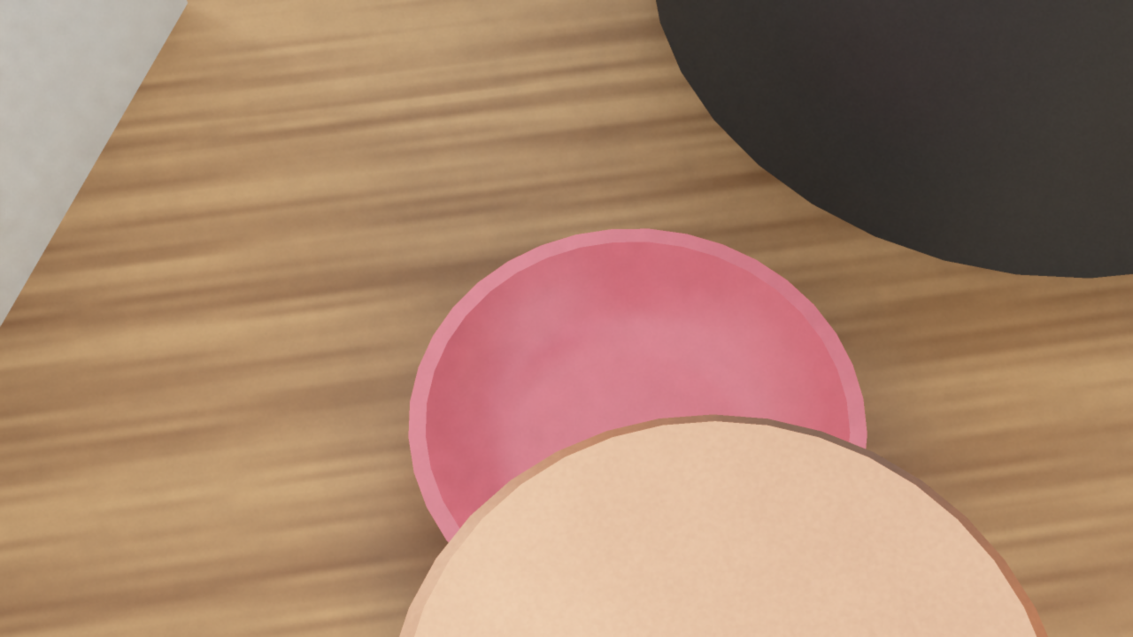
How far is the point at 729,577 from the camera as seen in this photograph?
202 millimetres

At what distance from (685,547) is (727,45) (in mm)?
163

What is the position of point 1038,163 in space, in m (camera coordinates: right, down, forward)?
(0.085, -0.028, 0.317)

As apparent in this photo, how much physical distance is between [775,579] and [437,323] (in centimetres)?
15.2

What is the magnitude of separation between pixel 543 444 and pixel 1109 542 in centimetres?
10.4

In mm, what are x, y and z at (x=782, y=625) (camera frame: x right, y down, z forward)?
(24, 35, 199)

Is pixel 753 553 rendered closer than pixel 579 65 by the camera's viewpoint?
Yes

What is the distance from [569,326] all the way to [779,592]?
139 millimetres

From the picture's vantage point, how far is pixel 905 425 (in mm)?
331

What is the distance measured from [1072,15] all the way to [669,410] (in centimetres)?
10.1

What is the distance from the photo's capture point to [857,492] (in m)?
0.207

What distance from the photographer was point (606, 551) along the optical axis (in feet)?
0.668

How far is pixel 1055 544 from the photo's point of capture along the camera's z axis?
31.9 centimetres

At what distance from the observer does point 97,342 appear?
0.341 metres

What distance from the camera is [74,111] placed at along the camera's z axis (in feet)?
1.142

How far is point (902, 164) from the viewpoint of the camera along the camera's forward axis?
1.085ft

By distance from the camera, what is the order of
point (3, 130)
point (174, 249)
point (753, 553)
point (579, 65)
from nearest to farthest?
point (753, 553), point (3, 130), point (174, 249), point (579, 65)

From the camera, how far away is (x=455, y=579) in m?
0.202

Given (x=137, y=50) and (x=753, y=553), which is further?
(x=137, y=50)

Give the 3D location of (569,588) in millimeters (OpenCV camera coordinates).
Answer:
(0, 31, 201)

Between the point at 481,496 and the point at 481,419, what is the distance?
1.6 centimetres

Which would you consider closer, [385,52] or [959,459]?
[959,459]

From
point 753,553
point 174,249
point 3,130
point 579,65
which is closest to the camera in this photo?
point 753,553
